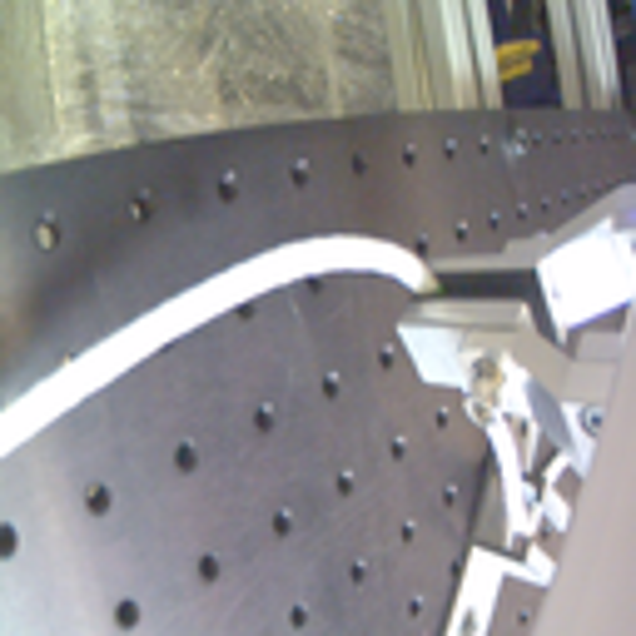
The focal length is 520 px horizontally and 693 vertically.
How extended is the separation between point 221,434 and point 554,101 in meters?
0.397

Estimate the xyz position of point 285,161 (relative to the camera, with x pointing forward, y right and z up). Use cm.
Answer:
(14.9, -0.8, 3.4)

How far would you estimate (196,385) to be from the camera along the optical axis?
13.1cm

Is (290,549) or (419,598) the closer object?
(290,549)

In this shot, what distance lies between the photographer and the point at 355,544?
0.538 feet

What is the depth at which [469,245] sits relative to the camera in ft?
0.664

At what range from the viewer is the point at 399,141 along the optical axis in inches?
7.02

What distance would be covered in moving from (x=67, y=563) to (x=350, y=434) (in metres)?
0.089

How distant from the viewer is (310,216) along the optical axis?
0.506 feet

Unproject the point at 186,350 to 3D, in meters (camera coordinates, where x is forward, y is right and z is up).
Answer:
(0.130, -0.032, -0.006)

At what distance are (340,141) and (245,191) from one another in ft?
0.124

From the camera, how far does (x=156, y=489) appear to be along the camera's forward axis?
12.4cm

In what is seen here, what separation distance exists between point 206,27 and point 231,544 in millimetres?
218

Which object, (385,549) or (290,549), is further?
(385,549)

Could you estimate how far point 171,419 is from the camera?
0.127 meters

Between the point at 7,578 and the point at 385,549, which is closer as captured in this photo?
the point at 7,578

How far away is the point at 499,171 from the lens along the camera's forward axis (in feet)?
0.713

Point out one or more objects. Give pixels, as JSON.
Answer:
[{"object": "cable", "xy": [216, 295]}]
